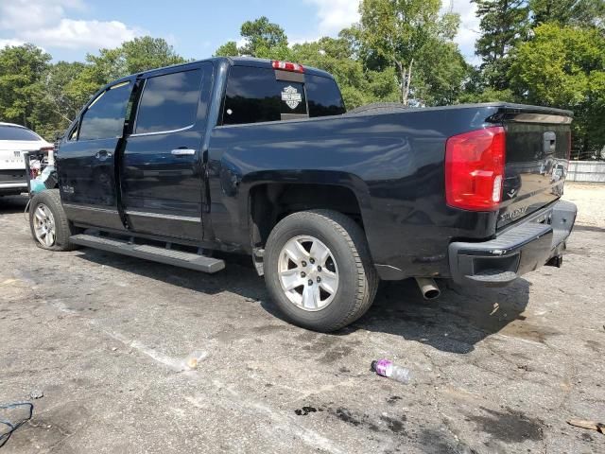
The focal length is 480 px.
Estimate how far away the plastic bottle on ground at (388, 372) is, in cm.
292.6
